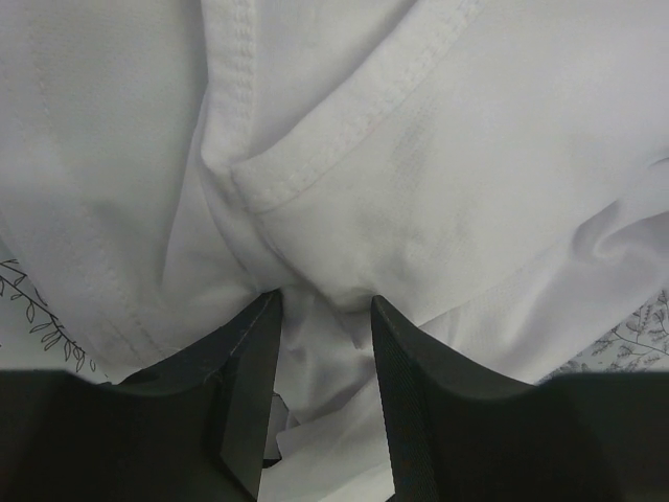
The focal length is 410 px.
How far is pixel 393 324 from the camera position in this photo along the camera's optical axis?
4.28 inches

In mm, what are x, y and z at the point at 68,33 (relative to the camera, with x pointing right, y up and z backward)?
(-65, 55, -101)

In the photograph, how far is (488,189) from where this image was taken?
0.133 meters

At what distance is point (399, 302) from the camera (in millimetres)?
144

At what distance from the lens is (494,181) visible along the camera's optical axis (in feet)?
0.436

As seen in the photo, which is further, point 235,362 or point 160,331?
point 160,331

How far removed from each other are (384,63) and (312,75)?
2.0 centimetres

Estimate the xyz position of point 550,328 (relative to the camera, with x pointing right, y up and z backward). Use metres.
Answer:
(0.087, -0.029, -0.158)

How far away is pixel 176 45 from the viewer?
0.363 feet

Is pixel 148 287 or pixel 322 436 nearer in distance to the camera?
pixel 148 287

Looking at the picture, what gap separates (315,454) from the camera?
158 millimetres

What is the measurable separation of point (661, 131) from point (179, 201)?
0.553 ft

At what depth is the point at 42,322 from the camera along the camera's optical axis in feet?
0.426

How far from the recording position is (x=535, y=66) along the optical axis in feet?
0.413

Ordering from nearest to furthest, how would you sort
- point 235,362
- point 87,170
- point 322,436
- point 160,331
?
point 235,362
point 87,170
point 160,331
point 322,436

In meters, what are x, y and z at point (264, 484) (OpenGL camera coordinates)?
(-0.024, -0.091, -0.161)

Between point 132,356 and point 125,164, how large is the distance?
0.064 m

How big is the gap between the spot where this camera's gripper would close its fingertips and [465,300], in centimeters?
5.2

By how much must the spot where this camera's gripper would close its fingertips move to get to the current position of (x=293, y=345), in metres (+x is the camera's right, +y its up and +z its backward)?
(-0.011, -0.015, -0.002)

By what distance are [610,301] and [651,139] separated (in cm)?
6.2

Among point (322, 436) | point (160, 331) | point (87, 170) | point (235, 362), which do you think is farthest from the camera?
point (322, 436)

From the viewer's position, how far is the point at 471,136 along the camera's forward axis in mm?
126

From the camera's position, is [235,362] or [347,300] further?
[347,300]

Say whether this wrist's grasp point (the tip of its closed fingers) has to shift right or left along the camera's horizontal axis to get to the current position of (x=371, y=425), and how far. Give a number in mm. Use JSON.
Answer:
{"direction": "right", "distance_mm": 19}

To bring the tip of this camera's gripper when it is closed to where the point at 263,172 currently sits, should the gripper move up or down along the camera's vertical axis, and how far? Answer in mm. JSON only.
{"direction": "up", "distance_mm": 41}

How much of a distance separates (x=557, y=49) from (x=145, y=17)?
12.1 cm

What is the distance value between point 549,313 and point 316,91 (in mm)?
122
